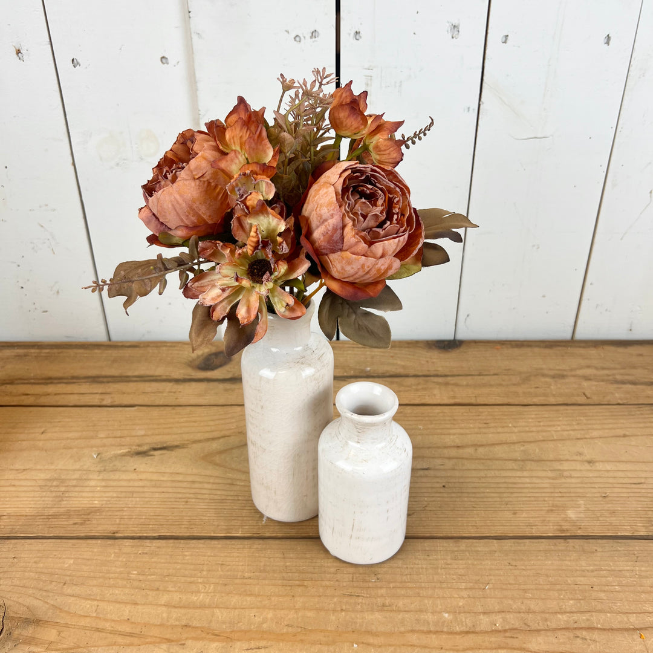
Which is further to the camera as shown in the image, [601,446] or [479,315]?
[479,315]

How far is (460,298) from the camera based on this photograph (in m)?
1.05

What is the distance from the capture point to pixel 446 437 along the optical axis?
2.65ft

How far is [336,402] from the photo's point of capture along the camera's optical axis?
1.92 feet

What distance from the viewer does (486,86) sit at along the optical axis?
2.93 feet

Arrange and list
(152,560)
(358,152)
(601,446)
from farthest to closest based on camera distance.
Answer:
(601,446) > (152,560) > (358,152)

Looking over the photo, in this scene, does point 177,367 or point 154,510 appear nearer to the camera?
point 154,510

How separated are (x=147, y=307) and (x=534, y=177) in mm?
686

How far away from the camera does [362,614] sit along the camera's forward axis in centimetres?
57

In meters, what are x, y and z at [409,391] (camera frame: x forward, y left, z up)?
(0.90, -0.12, -0.10)

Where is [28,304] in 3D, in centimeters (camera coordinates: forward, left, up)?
(107, 53, 4)

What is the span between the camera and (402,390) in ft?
2.96

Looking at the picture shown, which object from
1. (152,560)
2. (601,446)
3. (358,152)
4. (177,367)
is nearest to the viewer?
(358,152)

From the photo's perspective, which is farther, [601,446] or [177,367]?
[177,367]

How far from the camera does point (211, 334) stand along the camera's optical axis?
51cm

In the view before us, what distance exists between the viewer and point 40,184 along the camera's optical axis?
3.17 feet

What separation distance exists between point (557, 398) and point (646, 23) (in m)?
0.55

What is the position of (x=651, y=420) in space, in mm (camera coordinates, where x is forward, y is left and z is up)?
(838, -452, -131)

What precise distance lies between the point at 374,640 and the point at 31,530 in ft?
1.29

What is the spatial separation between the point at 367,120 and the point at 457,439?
0.46 metres

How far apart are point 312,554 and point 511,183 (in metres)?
0.64

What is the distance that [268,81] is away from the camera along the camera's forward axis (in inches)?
35.0

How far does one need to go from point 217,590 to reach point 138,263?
325mm
